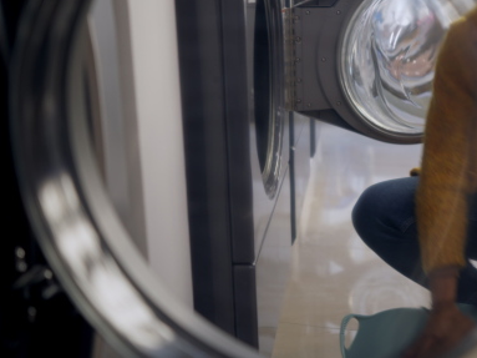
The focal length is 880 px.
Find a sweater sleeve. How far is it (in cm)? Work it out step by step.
Pixel: (446, 160)
Endpoints: (436, 267), (458, 23)
Size in the image = sqrt((458 - 436)**2 + (267 - 23)**2) = 245 px
True size ~ 51.5 cm
Depth = focal length * true size / size in the image = 880 * 51.5 / 245 = 185.0 cm
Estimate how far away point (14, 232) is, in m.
1.587
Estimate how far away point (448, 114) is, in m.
1.834
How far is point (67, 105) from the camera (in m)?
1.561
